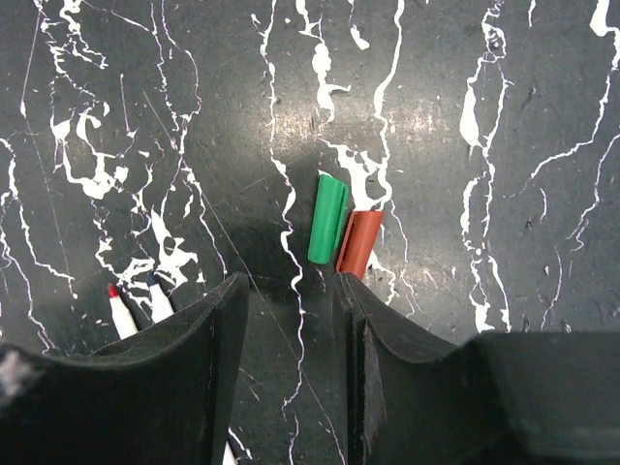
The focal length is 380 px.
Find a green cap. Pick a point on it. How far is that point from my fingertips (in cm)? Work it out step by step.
Where the fingertips would meet: pixel (289, 279), depth ≈ 14.9 cm
Green cap: pixel (332, 198), depth ≈ 17.6 cm
Forward = object depth − fingertip depth = 17.6 − 14.9 = 2.7 cm
Right of the fingertips ≈ 1.8 cm
Down from the fingertips ≈ -3.4 cm
Total distance = √(forward² + right² + down²) = √(2.7² + 1.8² + (-3.4)²) = 4.7 cm
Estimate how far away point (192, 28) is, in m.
0.171
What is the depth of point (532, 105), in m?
0.178
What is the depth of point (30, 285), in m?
0.195
